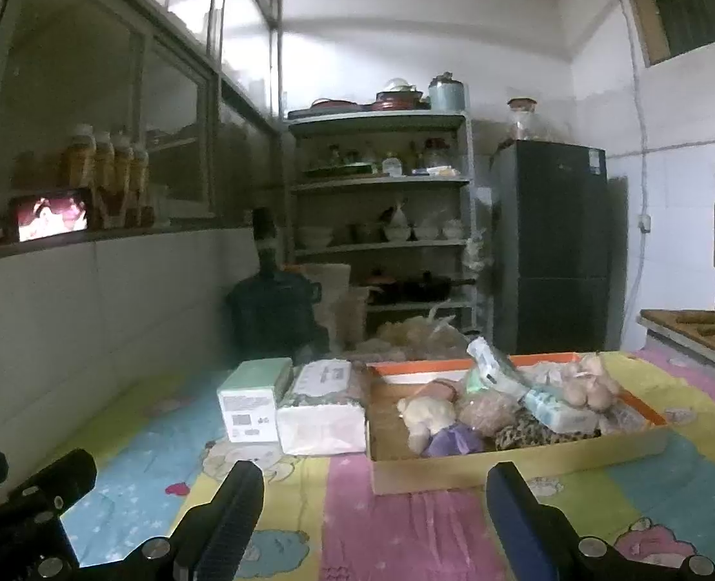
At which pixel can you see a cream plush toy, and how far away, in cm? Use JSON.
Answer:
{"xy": [429, 415], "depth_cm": 34.7}

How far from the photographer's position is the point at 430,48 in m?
2.253

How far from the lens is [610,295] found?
2059 millimetres

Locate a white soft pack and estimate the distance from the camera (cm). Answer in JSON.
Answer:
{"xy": [322, 425], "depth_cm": 35.1}

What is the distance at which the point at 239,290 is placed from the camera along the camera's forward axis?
1156 mm

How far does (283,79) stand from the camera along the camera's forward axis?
7.591 ft

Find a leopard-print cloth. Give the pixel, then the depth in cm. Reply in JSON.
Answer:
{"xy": [535, 434], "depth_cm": 31.8}

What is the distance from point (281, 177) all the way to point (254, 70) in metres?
0.712

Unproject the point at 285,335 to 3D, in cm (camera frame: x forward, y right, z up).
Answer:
(115.8, -21.2, -12.9)

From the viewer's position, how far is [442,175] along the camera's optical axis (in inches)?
82.16

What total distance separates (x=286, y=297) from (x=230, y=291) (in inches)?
7.66

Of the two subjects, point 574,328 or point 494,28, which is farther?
point 494,28

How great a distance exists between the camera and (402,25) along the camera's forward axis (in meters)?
2.234

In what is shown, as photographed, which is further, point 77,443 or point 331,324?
point 331,324

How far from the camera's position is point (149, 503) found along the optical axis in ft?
0.939

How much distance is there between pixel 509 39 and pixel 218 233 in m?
2.392

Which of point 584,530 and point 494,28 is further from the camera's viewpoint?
point 494,28

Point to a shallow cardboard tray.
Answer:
(516, 460)

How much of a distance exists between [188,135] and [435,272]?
5.303 ft

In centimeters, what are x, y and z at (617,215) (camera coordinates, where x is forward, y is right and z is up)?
(195.5, 150.1, 51.1)

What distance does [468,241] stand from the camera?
2.051m

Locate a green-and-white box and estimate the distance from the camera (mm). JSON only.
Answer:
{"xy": [251, 405], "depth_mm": 381}
